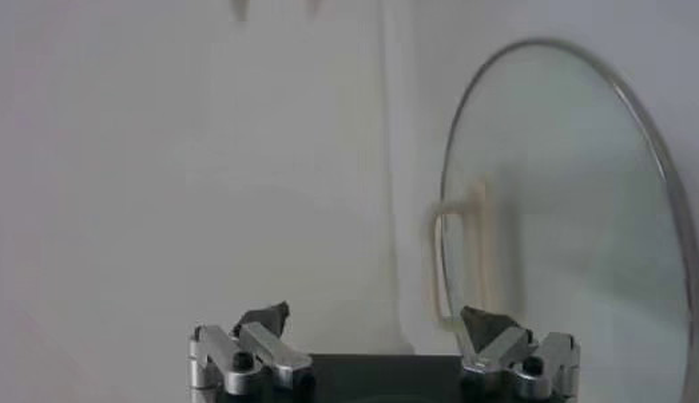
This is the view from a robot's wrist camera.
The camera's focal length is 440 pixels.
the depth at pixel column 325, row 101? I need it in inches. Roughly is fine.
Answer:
26 inches.
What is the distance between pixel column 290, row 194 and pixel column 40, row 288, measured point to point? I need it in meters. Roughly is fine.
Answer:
0.36 meters.
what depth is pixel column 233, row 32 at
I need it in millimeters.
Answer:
635 millimeters.
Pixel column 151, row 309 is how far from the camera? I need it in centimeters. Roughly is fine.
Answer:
62 centimeters.
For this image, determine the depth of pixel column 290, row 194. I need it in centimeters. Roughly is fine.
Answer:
65 centimeters.
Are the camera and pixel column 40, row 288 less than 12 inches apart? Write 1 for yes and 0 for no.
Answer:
0
